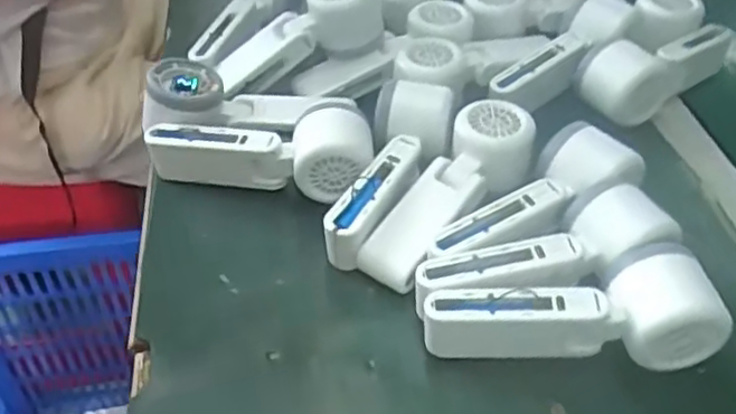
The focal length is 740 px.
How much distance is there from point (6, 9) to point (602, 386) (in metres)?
0.742

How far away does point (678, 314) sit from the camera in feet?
1.335

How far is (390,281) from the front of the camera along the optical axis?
475 mm

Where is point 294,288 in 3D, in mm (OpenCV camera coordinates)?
(-48, 53, 483)

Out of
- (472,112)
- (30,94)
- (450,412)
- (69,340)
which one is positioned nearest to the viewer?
(450,412)

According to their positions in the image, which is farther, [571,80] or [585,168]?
[571,80]

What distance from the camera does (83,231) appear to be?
100.7 cm

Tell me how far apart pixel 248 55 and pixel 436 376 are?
1.042ft

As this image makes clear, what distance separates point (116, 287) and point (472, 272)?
0.699 meters

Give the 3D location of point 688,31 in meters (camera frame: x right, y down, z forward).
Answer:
(0.282, -0.154, 0.651)

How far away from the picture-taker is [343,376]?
434 mm

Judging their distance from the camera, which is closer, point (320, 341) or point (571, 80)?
point (320, 341)

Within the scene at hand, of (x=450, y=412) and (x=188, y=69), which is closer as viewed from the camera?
(x=450, y=412)

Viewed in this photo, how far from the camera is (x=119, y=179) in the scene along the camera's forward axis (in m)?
0.957

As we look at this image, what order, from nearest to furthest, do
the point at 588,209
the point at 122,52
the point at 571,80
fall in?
1. the point at 588,209
2. the point at 571,80
3. the point at 122,52

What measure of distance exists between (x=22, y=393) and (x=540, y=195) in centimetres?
98.5

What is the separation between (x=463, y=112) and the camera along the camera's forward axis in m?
0.538

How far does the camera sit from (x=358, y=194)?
486 millimetres

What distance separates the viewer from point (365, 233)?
0.477 meters

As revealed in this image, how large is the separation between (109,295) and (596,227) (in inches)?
30.17

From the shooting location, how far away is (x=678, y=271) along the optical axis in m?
0.419

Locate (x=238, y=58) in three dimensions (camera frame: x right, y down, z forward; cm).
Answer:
(-10.8, -12.4, 61.2)

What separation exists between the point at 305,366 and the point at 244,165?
16.3 centimetres
